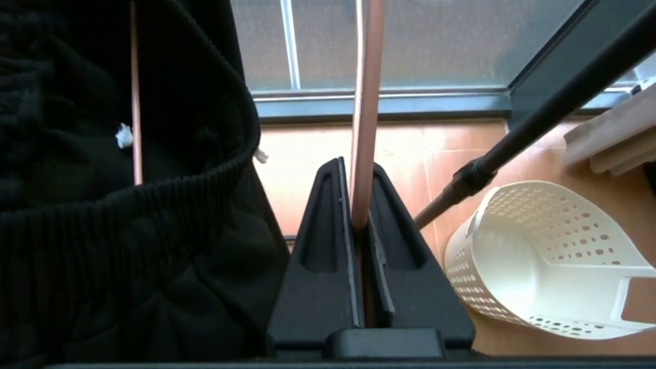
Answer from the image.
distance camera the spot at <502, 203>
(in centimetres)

99.3 cm

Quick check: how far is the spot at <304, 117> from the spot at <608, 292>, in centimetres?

105.4 cm

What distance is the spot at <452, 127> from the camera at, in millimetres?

1301 mm

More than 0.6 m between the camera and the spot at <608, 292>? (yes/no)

Yes

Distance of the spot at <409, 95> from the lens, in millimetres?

1317 mm

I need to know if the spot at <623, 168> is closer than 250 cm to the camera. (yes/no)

Yes

